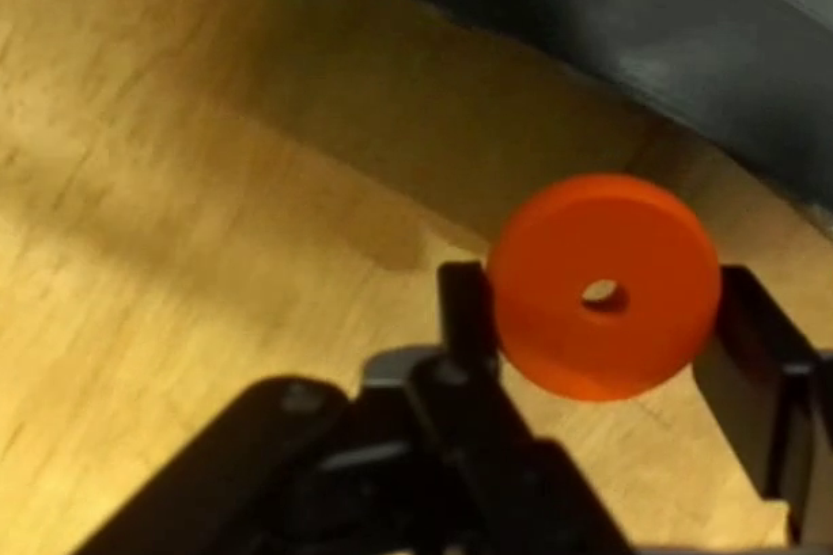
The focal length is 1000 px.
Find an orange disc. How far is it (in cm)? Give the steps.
Location: (604, 265)
Endpoints: (587, 175), (625, 397)
Apparent span = √((625 - 587)² + (397 - 175)²) = 225 px
True span ≈ 3.7 cm
Distance = focal length × true span / apparent span = 1000 × 3.7 / 225 = 16.4 cm
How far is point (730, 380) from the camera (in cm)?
15.3
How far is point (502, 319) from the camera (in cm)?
15.8
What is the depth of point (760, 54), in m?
0.160
